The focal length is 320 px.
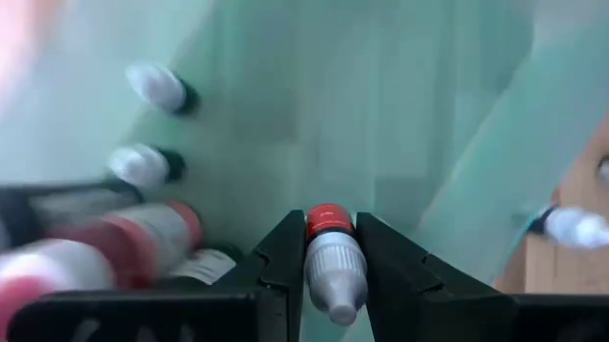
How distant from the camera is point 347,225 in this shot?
0.317 feet

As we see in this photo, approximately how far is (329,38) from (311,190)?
0.285 ft

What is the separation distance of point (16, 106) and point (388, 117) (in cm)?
21.2

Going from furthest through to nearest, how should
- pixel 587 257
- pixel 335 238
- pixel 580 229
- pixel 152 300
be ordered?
1. pixel 587 257
2. pixel 580 229
3. pixel 335 238
4. pixel 152 300

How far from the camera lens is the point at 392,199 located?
181mm

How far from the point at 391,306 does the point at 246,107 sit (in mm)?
136

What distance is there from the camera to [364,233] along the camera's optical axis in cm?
9.2

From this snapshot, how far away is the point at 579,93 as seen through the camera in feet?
0.59

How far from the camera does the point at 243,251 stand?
0.18 m

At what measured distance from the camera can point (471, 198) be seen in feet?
0.59

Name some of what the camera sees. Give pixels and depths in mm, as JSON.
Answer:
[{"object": "small food coloring bottle", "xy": [330, 261], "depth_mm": 79}]

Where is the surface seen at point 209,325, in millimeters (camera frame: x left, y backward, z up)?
(11, -35, -17)

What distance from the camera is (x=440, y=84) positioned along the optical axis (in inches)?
7.13

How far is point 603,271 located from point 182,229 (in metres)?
0.24

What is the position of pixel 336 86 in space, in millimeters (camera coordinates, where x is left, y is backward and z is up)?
(-18, -181, 48)

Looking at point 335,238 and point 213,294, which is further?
point 335,238

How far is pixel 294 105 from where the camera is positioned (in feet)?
0.60

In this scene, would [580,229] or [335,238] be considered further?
[580,229]
